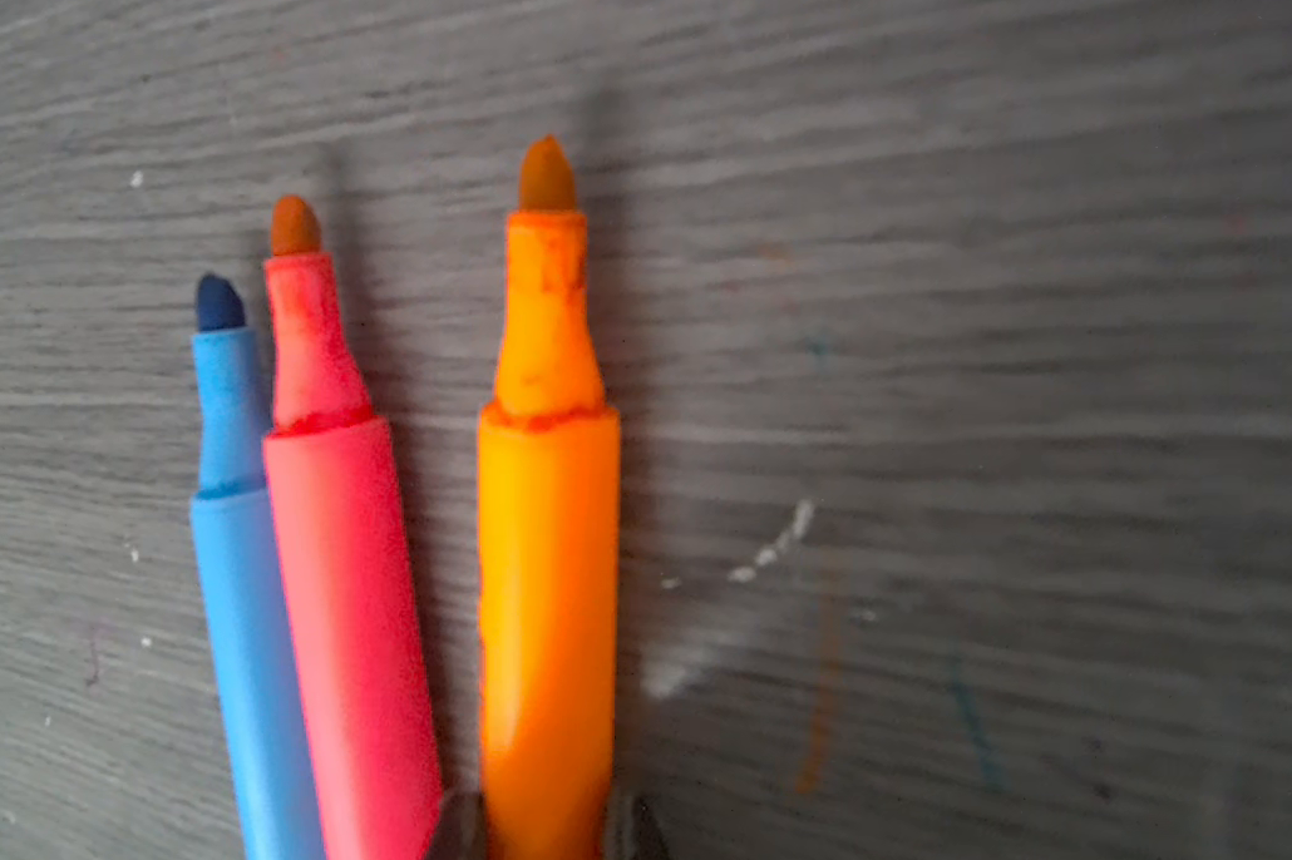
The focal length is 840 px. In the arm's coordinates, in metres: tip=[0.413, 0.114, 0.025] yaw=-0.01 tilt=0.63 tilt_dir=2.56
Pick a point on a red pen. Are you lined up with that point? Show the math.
Red pen: pixel (353, 584)
Where the gripper would land if lowered straight down: (539, 834)
Error right in the image: about -0.022 m
Error up in the image: about 0.024 m
Image right, in the arm's axes = (cos(yaw), sin(yaw)) = (cos(-0.01), sin(-0.01)) = (1.000, -0.010)
Image up, in the arm's axes = (-sin(yaw), cos(yaw)) = (0.010, 1.000)
Move = error right * image right + error up * image up = -0.022 * (1.000, -0.010) + 0.024 * (0.010, 1.000) = (-0.022, 0.024) m
Target = tip + move = (0.413, 0.114) + (-0.022, 0.024) = (0.391, 0.138) m
Length of the move = sqrt((-0.022)^2 + 0.024^2) = 0.033 m
Lined up (within 0.02 m)? 0.033 >= 0.02, so no
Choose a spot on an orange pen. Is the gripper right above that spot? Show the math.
Orange pen: pixel (551, 584)
Where the gripper would land if lowered straight down: (539, 834)
Error right in the image: about 0.004 m
Error up in the image: about 0.029 m
Image right, in the arm's axes = (cos(yaw), sin(yaw)) = (cos(-0.01), sin(-0.01)) = (1.000, -0.010)
Image up, in the arm's axes = (-sin(yaw), cos(yaw)) = (0.010, 1.000)
Move = error right * image right + error up * image up = 0.004 * (1.000, -0.010) + 0.029 * (0.010, 1.000) = (0.004, 0.029) m
Target = tip + move = (0.413, 0.114) + (0.004, 0.029) = (0.417, 0.143) m
Length of the move = sqrt(0.004^2 + 0.029^2) = 0.029 m
Lined up (within 0.02 m)? 0.029 >= 0.02, so no
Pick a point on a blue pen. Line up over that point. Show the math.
Blue pen: pixel (256, 634)
Where the gripper would land if lowered straight down: (539, 834)
Error right in the image: about -0.039 m
Error up in the image: about 0.015 m
Image right, in the arm's axes = (cos(yaw), sin(yaw)) = (cos(-0.01), sin(-0.01)) = (1.000, -0.010)
Image up, in the arm's axes = (-sin(yaw), cos(yaw)) = (0.010, 1.000)
Move = error right * image right + error up * image up = -0.039 * (1.000, -0.010) + 0.015 * (0.010, 1.000) = (-0.039, 0.015) m
Target = tip + move = (0.413, 0.114) + (-0.039, 0.015) = (0.374, 0.129) m
Length of the move = sqrt((-0.039)^2 + 0.015^2) = 0.042 m
Lined up before moving (within 0.02 m)? 0.042 >= 0.02, so no
